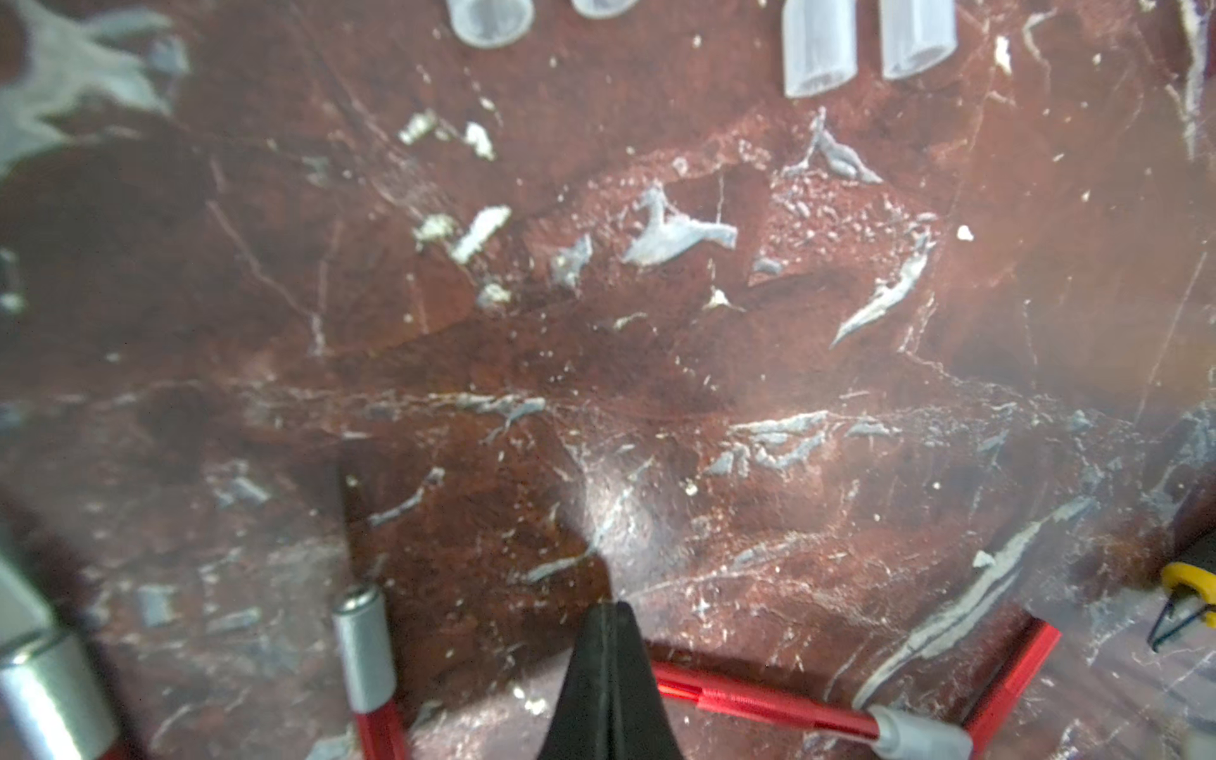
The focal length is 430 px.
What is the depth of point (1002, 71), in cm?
10.7
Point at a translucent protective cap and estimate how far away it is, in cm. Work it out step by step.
Position in the image: (833, 67)
Endpoints: (783, 49), (856, 47)
Span in the image = √((856 - 783)² + (49 - 47)²) = 73 px
Actual span ≈ 1.3 cm
Depth = focal length · actual span / span in the image = 430 · 1.3 / 73 = 7.7 cm
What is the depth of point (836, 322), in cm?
10.5
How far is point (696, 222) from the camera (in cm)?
9.0
